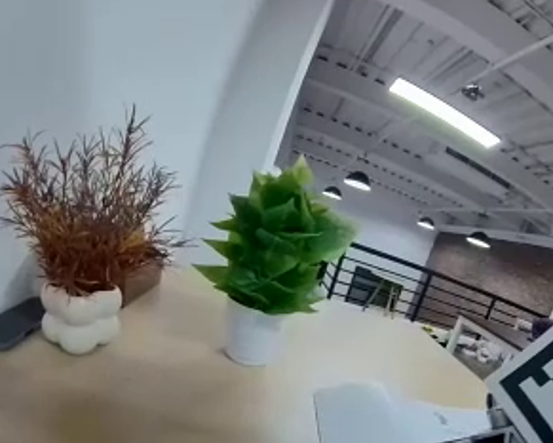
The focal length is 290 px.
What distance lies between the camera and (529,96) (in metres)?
2.215

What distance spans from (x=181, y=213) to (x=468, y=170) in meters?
4.192

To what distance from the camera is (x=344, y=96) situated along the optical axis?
11.854 ft

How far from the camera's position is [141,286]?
57.4 centimetres

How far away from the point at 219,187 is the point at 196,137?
0.936 ft

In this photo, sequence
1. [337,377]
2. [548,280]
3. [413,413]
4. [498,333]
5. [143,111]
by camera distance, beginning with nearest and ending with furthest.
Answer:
[413,413], [337,377], [143,111], [498,333], [548,280]

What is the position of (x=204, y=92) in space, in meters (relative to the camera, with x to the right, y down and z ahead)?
(-0.274, -0.488, 1.115)

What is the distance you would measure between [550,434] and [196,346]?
45.1cm

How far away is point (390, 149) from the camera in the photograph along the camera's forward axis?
16.433ft

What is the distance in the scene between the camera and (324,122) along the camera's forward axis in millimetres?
5354

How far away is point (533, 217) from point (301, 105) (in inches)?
180.20

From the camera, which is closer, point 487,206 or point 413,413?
point 413,413

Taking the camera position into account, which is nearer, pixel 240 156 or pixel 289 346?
pixel 289 346

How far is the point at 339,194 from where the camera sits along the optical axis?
5550 mm

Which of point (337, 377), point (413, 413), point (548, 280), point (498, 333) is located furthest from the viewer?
point (548, 280)

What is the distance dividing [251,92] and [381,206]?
431.2 cm

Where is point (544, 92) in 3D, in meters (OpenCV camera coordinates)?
(1.917, -1.174, 1.661)

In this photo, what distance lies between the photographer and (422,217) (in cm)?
490.6

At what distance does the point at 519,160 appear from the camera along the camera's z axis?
10.966 ft

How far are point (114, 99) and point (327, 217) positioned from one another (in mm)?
531

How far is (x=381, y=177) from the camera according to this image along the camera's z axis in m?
5.275

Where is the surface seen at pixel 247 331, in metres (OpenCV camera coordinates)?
(-0.045, 0.153, 0.391)

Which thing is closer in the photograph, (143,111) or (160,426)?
(160,426)
